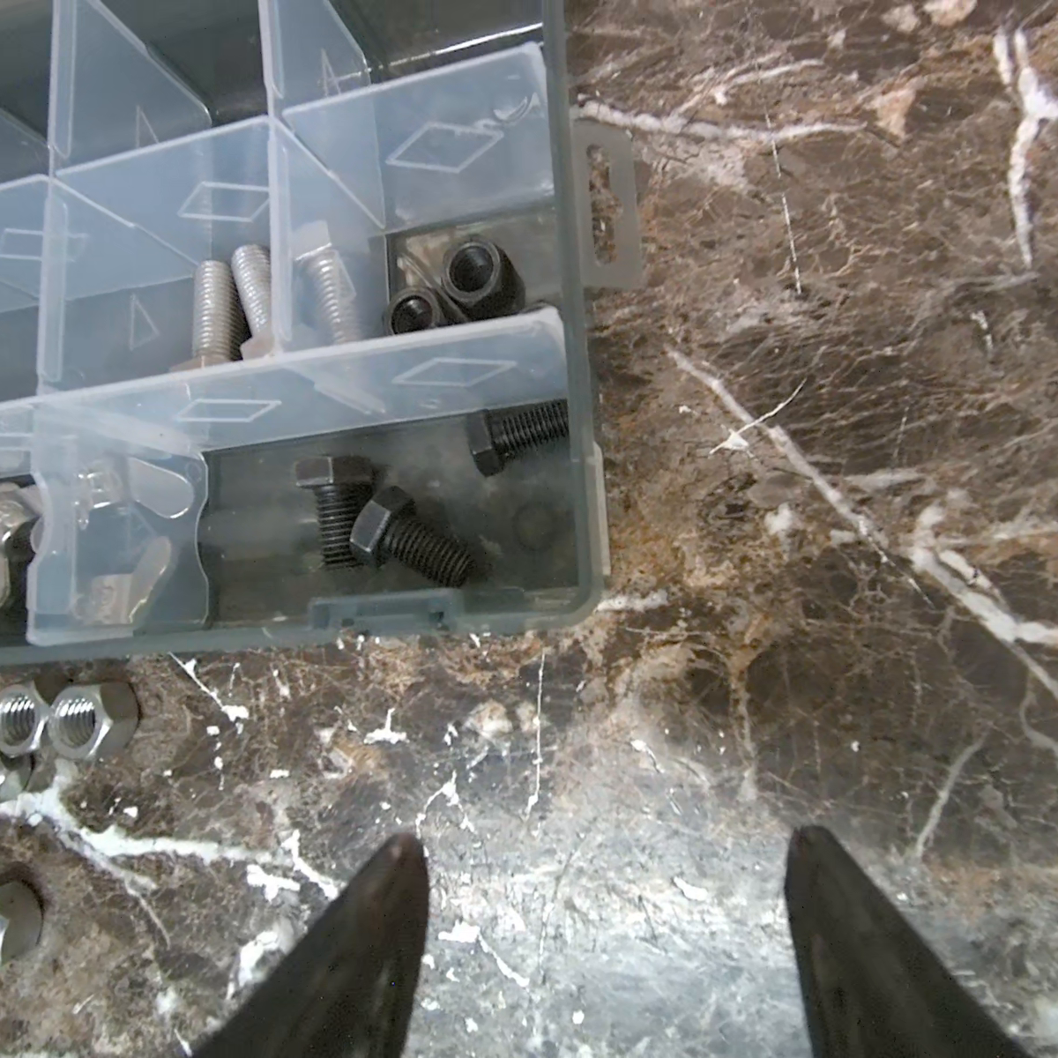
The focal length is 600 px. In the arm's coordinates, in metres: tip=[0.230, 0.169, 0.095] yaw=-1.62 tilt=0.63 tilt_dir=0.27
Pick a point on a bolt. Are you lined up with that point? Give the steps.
Bolt: at (337, 475)
Going straight down, the gripper lands at: (667, 740)
Error right in the image ≈ -0.098 m
Error up in the image ≈ 0.075 m
Image right, in the arm's axes = (cos(yaw), sin(yaw)) = (cos(-1.62), sin(-1.62)) = (-0.049, -0.999)
Image up, in the arm's axes = (-sin(yaw), cos(yaw)) = (0.999, -0.049)
Move = error right · image right + error up · image up = -0.098 · (-0.049, -0.999) + 0.075 · (0.999, -0.049) = (0.080, 0.094) m
Goal = tip + move = (0.230, 0.169) + (0.080, 0.094) = (0.310, 0.263) m
Distance to move = √(0.080² + 0.094²) = 0.123 m
Lined up (within 0.02 m)? 0.123 ≥ 0.02, so no
